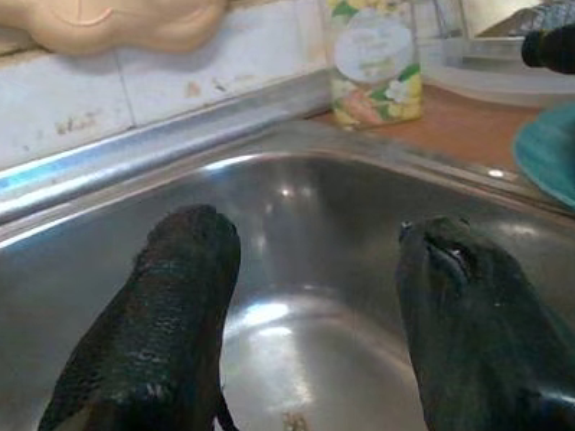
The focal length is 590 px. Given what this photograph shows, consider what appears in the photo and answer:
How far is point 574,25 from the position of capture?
44.0 centimetres

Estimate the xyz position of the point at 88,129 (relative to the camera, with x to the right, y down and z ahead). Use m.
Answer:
(-0.176, -0.076, 0.508)

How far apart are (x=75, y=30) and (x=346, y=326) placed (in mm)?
328

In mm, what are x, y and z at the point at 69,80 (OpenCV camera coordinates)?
(-186, -116, 489)

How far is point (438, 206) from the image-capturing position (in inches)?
14.84

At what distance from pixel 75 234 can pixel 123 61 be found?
17.0 cm

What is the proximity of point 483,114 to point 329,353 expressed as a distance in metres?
0.234

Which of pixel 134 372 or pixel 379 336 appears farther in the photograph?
pixel 379 336

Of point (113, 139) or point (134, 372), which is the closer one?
point (134, 372)

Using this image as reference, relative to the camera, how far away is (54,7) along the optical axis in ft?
1.479

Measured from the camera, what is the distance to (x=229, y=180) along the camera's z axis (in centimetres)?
47.4

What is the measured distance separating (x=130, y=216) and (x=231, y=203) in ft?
0.269

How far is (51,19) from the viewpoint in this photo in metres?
0.453

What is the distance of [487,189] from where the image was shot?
35.1 cm

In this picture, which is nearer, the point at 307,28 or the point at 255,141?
the point at 255,141

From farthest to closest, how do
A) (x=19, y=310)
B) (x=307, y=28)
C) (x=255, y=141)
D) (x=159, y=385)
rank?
(x=307, y=28) > (x=255, y=141) > (x=19, y=310) > (x=159, y=385)

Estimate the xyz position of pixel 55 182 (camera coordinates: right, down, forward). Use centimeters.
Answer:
(-19.1, -2.7, 47.3)

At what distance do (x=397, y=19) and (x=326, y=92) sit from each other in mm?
120

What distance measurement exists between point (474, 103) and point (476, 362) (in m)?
0.480

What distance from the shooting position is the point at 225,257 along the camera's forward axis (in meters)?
0.091

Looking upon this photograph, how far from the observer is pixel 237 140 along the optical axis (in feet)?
1.666

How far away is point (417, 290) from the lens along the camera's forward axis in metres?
0.093

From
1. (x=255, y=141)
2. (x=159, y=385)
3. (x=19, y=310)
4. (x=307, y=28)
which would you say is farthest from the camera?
(x=307, y=28)
